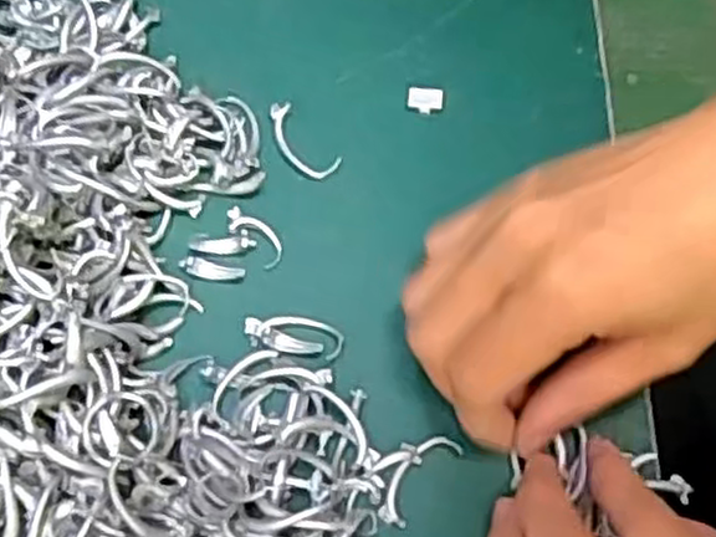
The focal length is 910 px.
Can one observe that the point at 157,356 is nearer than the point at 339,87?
Yes

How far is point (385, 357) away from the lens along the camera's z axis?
0.29 meters

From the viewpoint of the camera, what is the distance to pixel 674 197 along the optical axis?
23.2cm

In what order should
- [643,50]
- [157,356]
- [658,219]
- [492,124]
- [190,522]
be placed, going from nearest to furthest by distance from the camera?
[658,219] → [190,522] → [157,356] → [492,124] → [643,50]

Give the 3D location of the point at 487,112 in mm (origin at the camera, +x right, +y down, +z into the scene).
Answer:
(46, -55, 325)

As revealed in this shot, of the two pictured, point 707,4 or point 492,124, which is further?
point 707,4

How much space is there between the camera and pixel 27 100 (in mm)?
314

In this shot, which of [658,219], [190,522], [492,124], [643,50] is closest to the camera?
[658,219]

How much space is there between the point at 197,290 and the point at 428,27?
0.428 feet

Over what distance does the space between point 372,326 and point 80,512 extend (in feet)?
0.34

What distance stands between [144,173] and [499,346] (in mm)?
138

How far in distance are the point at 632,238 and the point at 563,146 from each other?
98 millimetres

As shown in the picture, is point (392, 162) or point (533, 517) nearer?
point (533, 517)

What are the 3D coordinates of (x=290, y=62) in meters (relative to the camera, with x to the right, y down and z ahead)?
(-0.024, -0.074, 0.332)

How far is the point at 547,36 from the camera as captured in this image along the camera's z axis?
0.34 m

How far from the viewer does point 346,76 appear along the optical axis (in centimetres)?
33.1

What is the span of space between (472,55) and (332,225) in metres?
0.09

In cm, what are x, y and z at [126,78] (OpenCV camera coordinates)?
(-7.9, -6.5, 31.9)

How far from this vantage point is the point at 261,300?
0.981 ft

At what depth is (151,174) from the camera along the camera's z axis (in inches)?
12.07

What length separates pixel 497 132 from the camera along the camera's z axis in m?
0.32

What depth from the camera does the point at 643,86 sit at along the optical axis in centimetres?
117.5
